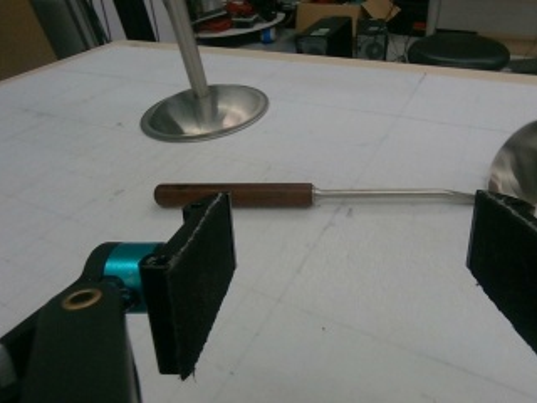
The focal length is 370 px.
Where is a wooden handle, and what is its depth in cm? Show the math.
Position in the image: (250, 195)
Edges: (155, 195), (312, 195)
Size in the image = 312 - 155 = 157 px
Actual size ~ 12.3 cm
Distance from the camera = focal length * actual size / size in the image = 370 * 12.3 / 157 = 29.0 cm
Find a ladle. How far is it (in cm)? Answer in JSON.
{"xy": [534, 163], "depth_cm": 25.4}
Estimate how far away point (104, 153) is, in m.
0.37
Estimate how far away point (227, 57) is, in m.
0.58
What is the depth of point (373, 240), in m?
0.25
